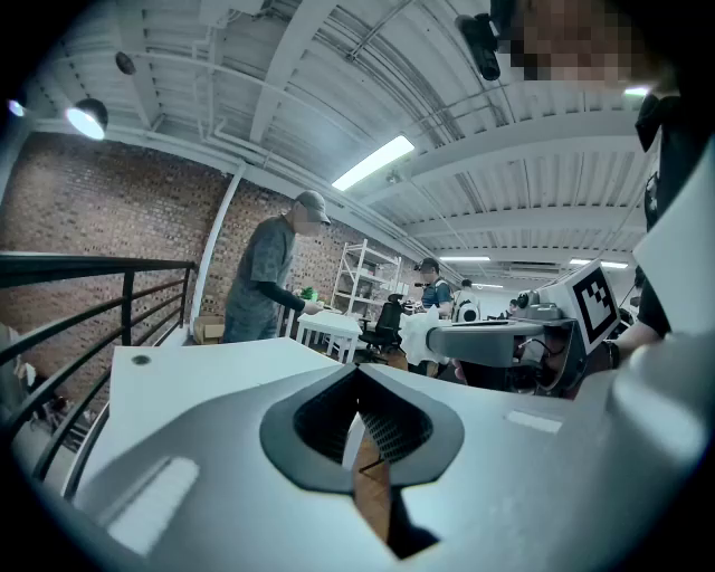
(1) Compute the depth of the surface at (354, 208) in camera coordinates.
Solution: 260.0 centimetres
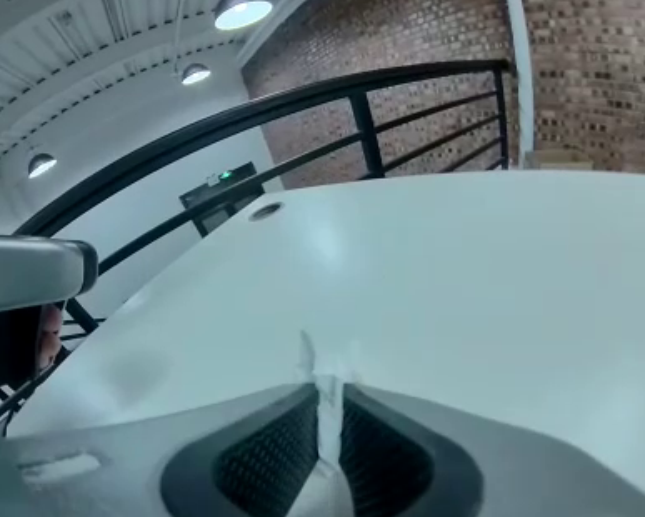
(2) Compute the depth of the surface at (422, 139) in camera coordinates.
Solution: 223.5 centimetres
